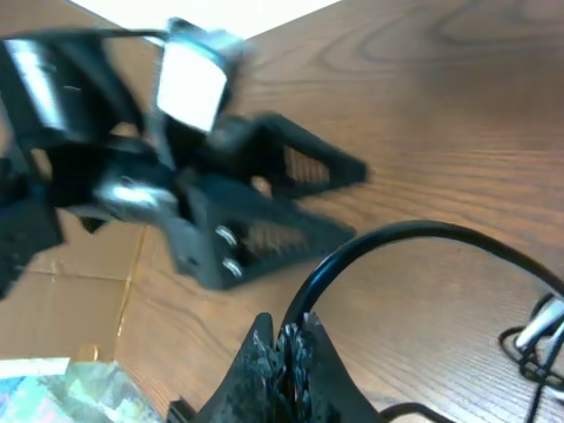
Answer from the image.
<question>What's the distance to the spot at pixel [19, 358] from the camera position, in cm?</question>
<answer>85.8 centimeters</answer>
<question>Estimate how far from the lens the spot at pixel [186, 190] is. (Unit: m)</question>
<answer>0.201 meters</answer>
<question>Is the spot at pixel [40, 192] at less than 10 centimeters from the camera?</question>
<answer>No</answer>
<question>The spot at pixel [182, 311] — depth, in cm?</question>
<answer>77.4 centimeters</answer>
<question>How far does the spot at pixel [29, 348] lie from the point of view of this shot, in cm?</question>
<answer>86.9 centimeters</answer>
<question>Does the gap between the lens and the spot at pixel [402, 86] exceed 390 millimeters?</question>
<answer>Yes</answer>
